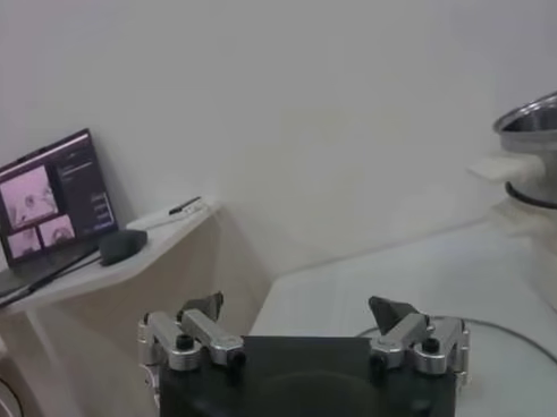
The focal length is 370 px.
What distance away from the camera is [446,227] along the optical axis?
726 millimetres

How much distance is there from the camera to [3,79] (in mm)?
868

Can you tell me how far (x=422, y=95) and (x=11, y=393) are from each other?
1343 millimetres

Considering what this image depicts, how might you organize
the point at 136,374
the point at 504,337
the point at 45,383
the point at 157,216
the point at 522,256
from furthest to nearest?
the point at 45,383 > the point at 136,374 > the point at 157,216 > the point at 522,256 > the point at 504,337

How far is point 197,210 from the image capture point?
0.780 meters

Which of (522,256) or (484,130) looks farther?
(484,130)

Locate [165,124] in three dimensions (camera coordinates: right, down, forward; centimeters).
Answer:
(-24.5, -18.2, 80.8)

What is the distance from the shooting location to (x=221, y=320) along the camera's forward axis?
90.9cm

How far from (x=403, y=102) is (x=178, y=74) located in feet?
1.482

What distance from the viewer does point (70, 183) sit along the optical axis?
0.872 meters

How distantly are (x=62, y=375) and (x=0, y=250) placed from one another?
0.400m

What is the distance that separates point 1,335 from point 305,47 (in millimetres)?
1167

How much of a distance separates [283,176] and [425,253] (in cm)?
31.6

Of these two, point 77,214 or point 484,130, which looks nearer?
point 484,130

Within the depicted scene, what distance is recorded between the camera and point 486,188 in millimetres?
691

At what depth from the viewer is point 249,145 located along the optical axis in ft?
2.545

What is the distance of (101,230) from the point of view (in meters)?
0.865

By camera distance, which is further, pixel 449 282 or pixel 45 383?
pixel 45 383

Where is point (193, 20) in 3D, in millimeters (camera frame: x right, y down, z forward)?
(-167, -369, 734)

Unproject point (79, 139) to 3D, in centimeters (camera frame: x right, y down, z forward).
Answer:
(-45.2, -15.6, 85.0)

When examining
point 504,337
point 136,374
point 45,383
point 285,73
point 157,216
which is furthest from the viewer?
point 45,383

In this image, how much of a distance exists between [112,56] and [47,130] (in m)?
0.255

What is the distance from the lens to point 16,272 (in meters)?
0.826
